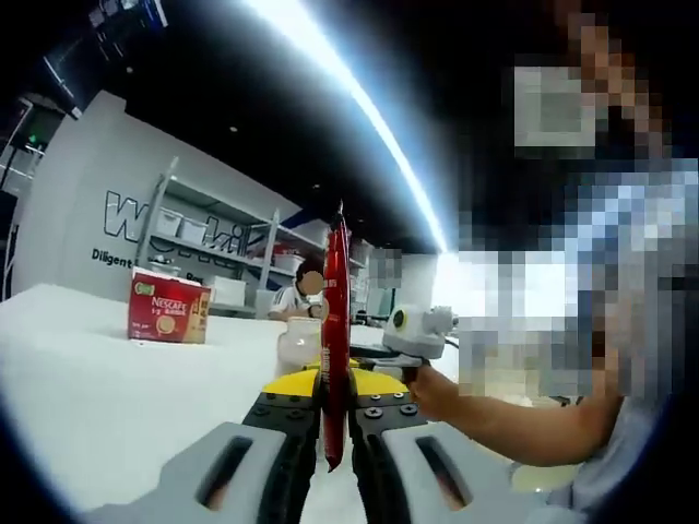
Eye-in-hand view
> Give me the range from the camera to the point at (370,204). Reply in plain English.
Maybe 3.99 m.
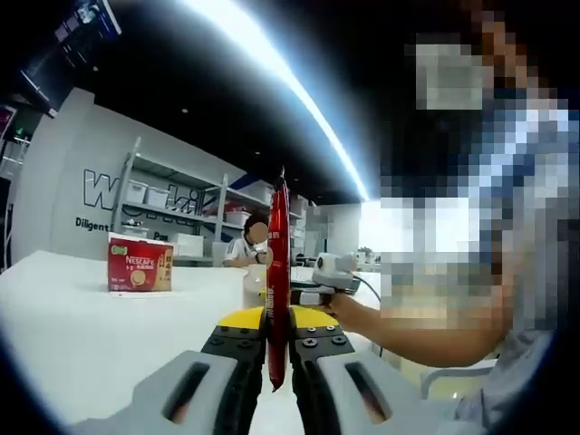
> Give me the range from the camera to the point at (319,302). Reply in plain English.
Maybe 0.31 m.
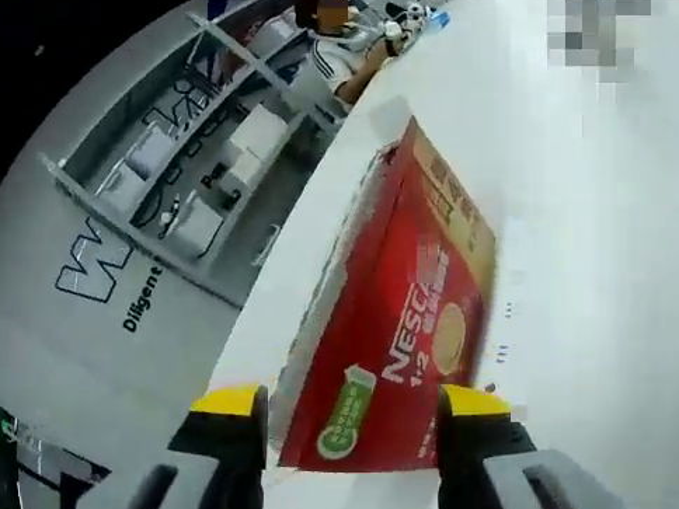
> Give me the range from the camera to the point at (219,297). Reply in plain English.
Maybe 2.23 m.
